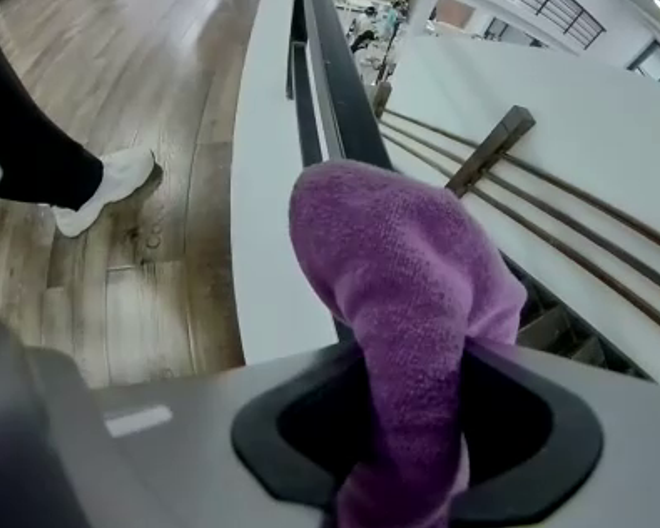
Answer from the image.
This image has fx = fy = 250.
Operator: Depth reading at the spot at x=557, y=216?
A: 105.9 centimeters
B: 49.1 centimeters
Robot: A
Operator: Camera-to-spot at x=587, y=34 range?
A: 232.8 centimeters
B: 414.0 centimeters
C: 130.9 centimeters
D: 736.3 centimeters
Robot: A
Operator: Estimate how far the spot at x=418, y=296 lies from the spot at x=587, y=34 in the physical scene.
A: 843.4 centimeters
B: 290.1 centimeters
C: 494.6 centimeters
Robot: A
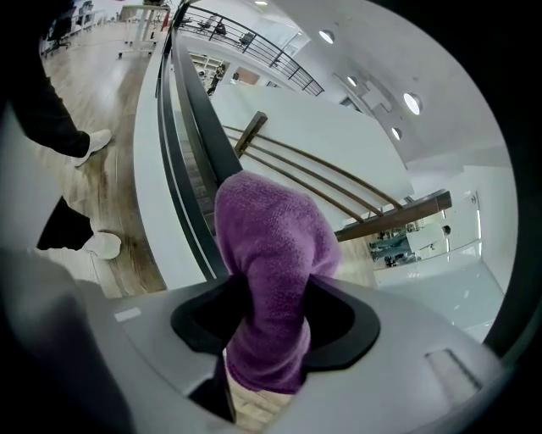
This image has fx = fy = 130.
Operator: Depth reading at the spot at x=361, y=186?
A: 114.5 centimeters
B: 61.8 centimeters
Robot: A
Operator: Camera-to-spot at x=366, y=156 range?
A: 104.6 centimeters
B: 68.7 centimeters
Robot: A
Operator: Estimate how far the spot at x=366, y=156 lies from the spot at x=283, y=217 in the physical scene.
A: 37.0 centimeters
B: 73.4 centimeters
C: 145.9 centimeters
Robot: C
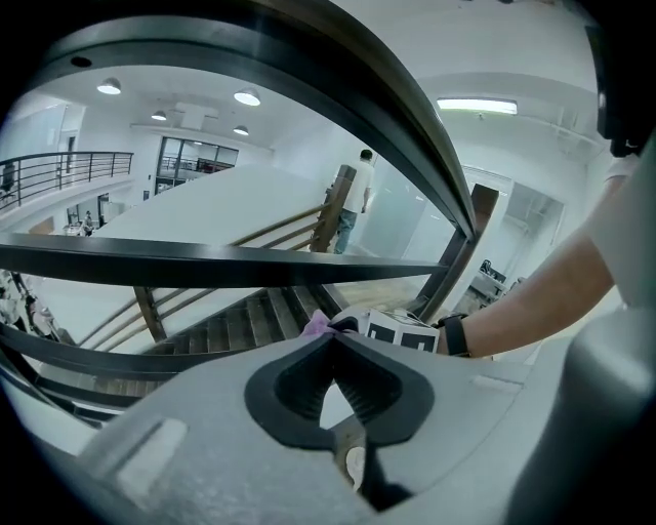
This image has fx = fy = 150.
Operator: Depth reading at the spot at x=218, y=143?
A: 885.1 centimeters
B: 441.1 centimeters
Robot: B
Operator: Camera-to-spot at x=378, y=195 range?
A: 1008.2 centimeters
B: 584.9 centimeters
C: 339.3 centimeters
Robot: C
Operator: Estimate how far the spot at x=446, y=293 lies from the spot at x=397, y=329 in the physical scene.
A: 86.6 centimeters
B: 134.1 centimeters
Robot: A
